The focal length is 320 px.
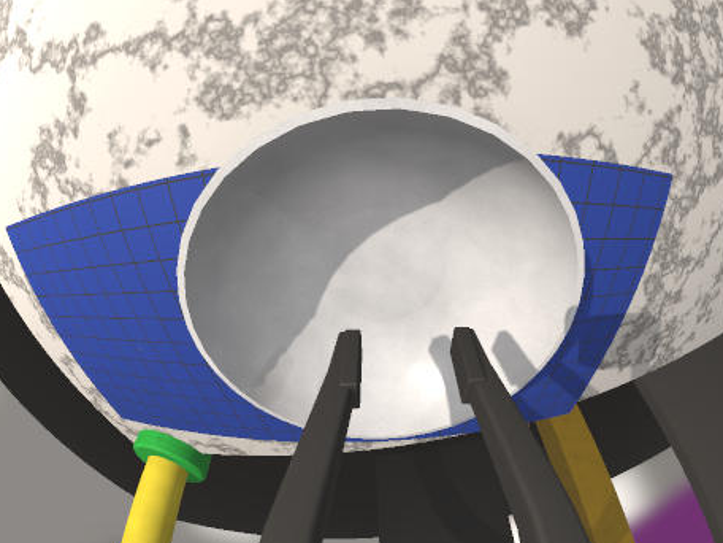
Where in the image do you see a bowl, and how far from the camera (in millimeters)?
[379,261], 146 millimeters

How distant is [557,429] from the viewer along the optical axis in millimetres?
1184

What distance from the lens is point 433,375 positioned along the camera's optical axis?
164mm

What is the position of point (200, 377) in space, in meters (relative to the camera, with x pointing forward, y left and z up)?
(0.201, 0.116, -0.075)

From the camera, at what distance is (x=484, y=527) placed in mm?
1167

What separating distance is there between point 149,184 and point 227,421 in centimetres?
19.6

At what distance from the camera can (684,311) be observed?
0.175 meters

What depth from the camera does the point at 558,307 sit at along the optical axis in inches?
4.54

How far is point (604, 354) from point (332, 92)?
0.255 metres

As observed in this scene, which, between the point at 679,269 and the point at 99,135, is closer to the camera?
the point at 99,135

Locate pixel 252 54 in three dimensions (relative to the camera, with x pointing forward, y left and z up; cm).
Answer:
(10.2, 4.4, 8.5)

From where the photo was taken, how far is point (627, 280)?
0.156 metres

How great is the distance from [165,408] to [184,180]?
0.213 meters

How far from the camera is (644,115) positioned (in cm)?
10.4

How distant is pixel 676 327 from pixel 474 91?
0.906 ft

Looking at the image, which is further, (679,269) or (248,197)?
(679,269)

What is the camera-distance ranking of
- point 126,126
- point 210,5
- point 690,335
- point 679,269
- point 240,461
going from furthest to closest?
point 240,461 > point 690,335 > point 679,269 > point 126,126 > point 210,5

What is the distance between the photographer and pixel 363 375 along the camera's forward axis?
0.554 feet
